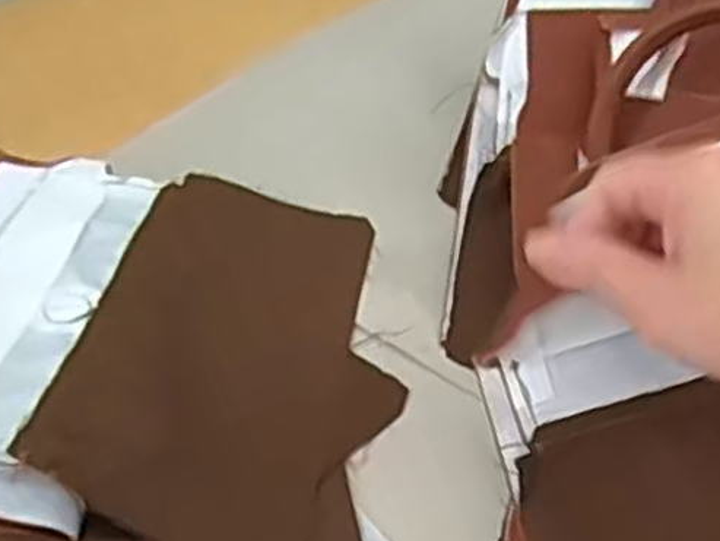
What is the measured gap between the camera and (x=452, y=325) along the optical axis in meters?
0.507

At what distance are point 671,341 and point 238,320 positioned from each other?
24.2cm

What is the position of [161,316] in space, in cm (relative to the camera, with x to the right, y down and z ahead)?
(-9.5, 2.2, 48.5)

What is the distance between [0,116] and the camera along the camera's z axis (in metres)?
0.742

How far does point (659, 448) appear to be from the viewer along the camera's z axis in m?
0.399

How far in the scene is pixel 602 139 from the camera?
1.354 ft

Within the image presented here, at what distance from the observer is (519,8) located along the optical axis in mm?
510

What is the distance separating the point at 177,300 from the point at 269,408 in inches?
3.15

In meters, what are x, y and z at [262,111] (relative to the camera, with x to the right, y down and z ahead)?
(-0.067, -0.110, 0.697)

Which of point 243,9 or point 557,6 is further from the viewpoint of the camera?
point 243,9

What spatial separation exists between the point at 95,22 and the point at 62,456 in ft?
1.739

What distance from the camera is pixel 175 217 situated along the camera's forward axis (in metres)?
0.556

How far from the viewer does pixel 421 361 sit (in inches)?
19.51

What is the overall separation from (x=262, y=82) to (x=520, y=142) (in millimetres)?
282

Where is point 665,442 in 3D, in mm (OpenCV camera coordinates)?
(125, 70, 401)

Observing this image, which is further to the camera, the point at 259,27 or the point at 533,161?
the point at 259,27

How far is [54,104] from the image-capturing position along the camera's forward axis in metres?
0.741

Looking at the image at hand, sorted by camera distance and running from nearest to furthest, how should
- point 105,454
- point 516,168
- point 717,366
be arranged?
point 717,366
point 105,454
point 516,168

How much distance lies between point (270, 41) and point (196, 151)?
0.156 meters

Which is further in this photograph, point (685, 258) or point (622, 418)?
point (622, 418)

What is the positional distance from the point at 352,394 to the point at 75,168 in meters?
0.220

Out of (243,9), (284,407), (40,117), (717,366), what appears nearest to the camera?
(717,366)

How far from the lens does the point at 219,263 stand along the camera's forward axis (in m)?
0.533
